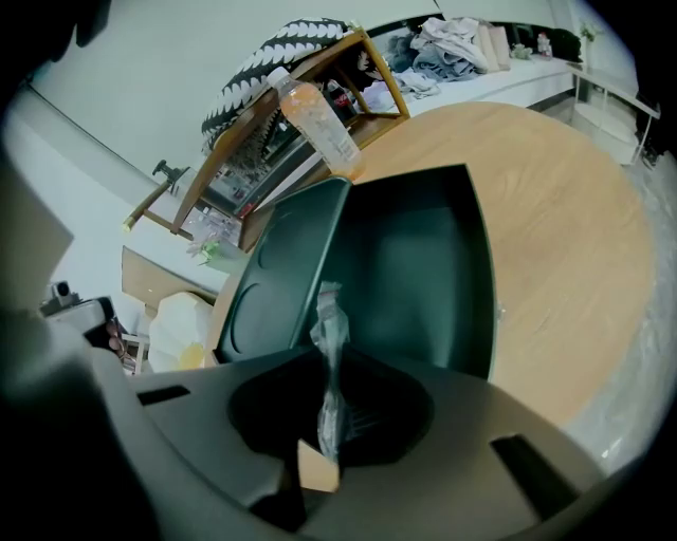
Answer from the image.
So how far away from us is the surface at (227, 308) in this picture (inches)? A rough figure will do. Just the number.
15
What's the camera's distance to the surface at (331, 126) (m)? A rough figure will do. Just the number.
0.19
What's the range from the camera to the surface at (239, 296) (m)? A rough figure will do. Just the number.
0.20
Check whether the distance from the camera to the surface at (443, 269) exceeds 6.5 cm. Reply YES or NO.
YES.
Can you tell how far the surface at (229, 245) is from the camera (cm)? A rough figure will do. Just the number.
33
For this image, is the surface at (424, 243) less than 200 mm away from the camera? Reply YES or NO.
YES.
